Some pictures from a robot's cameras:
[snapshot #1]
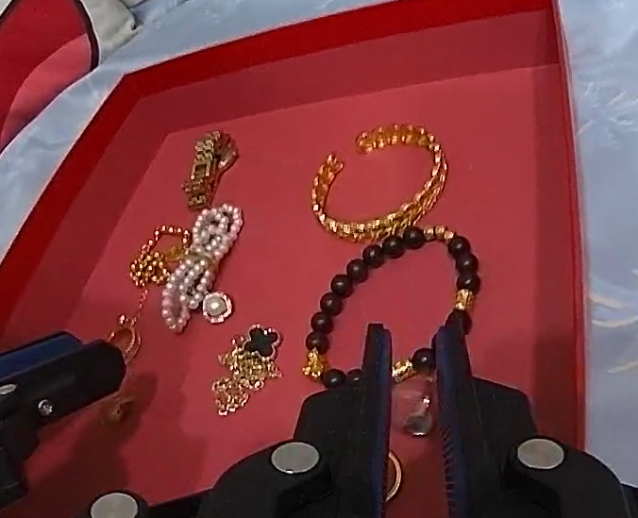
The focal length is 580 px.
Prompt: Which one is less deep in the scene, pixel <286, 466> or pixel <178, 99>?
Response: pixel <286, 466>

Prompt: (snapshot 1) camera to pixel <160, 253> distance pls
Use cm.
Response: 27.7 cm

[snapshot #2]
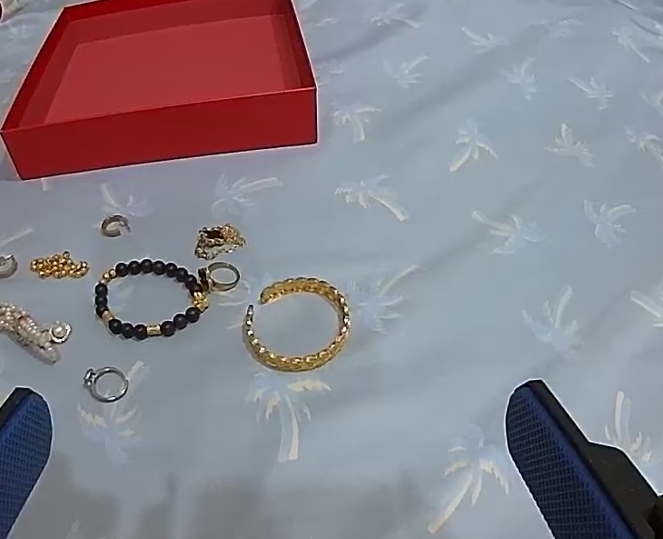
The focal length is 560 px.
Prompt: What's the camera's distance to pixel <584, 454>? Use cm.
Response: 8.8 cm

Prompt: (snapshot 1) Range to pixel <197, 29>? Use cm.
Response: 38.8 cm

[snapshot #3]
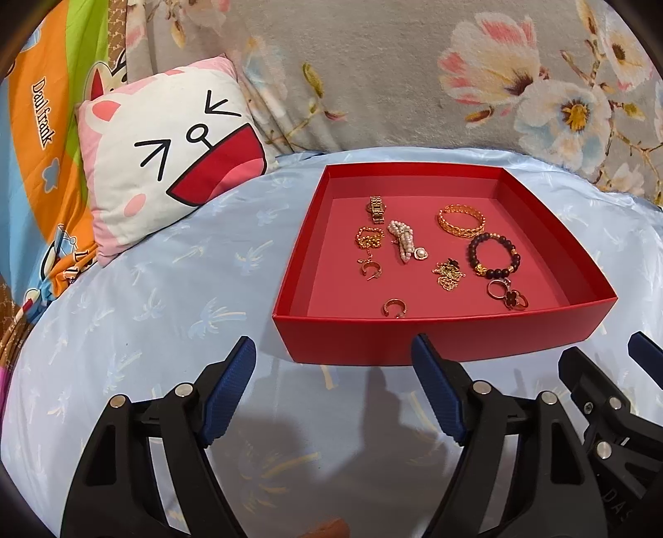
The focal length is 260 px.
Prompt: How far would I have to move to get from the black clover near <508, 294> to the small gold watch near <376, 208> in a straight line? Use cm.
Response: 17.1 cm

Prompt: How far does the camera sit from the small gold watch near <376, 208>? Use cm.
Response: 28.3 cm

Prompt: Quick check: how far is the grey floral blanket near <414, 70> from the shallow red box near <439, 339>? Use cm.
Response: 40.0 cm

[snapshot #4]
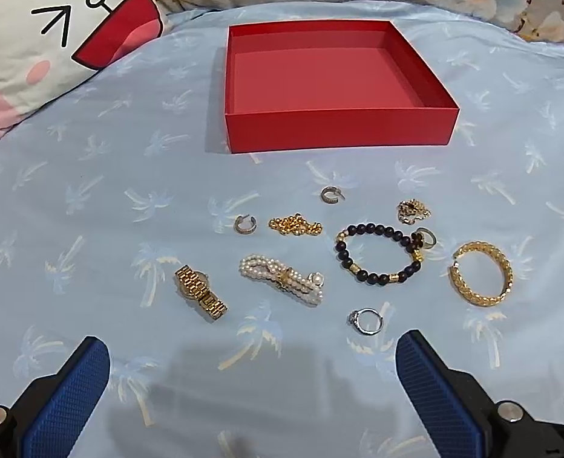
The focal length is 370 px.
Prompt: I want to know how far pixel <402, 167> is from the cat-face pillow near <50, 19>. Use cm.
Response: 51.2 cm

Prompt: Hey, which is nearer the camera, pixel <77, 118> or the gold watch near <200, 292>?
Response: the gold watch near <200, 292>

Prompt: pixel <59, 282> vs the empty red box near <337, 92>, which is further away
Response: the empty red box near <337, 92>

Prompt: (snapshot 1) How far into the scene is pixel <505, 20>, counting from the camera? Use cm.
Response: 23.0 cm

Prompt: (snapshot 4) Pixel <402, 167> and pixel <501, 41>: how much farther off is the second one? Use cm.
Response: 15.5 cm

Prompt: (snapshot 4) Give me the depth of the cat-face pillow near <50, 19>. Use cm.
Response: 39.8 cm

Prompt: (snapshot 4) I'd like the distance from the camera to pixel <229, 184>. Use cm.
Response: 34.2 cm

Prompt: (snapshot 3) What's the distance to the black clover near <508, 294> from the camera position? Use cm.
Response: 16.9 cm

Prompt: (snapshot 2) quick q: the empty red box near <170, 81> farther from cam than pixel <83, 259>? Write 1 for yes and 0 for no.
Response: 1

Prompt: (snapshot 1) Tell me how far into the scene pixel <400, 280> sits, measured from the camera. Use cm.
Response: 20.8 cm

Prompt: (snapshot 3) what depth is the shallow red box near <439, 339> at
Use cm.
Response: 12.4 cm

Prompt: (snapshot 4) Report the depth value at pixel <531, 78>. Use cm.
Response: 45.5 cm

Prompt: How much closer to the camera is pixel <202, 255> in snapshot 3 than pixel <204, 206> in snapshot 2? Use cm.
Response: 10.5 cm

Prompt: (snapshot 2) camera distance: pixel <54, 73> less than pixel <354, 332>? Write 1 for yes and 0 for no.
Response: 0

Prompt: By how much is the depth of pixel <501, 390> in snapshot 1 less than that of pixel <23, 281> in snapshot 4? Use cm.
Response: 17.6 cm

